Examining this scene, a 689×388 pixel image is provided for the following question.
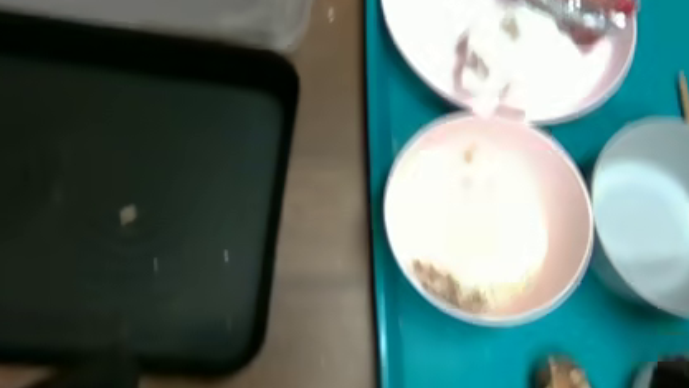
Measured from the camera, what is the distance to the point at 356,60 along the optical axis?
0.367 m

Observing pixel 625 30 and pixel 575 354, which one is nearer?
pixel 575 354

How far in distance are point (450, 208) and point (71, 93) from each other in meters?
0.241

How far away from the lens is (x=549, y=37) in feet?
1.155

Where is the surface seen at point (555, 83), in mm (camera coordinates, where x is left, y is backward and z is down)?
(-146, -357, -76)

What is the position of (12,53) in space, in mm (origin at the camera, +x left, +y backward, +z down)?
(199, -340, -85)

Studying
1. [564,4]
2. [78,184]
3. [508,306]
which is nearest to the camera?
[508,306]

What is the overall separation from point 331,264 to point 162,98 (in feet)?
0.484

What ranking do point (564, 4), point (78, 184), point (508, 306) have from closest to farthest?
1. point (508, 306)
2. point (78, 184)
3. point (564, 4)

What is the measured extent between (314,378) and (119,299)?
0.117 m

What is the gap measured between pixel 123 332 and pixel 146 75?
0.155m

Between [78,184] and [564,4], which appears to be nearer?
[78,184]

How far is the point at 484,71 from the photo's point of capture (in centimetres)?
35.3

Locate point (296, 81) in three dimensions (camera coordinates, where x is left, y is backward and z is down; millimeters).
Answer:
(28, -324, -67)

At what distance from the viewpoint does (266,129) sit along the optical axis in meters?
0.344

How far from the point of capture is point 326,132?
35.0 cm

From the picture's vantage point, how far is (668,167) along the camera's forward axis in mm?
344

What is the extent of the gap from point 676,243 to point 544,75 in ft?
0.476

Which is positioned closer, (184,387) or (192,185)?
(184,387)

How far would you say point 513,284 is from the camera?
31.1cm

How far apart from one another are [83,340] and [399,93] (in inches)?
9.36

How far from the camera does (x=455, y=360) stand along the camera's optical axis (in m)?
0.315

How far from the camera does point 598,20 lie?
0.342m
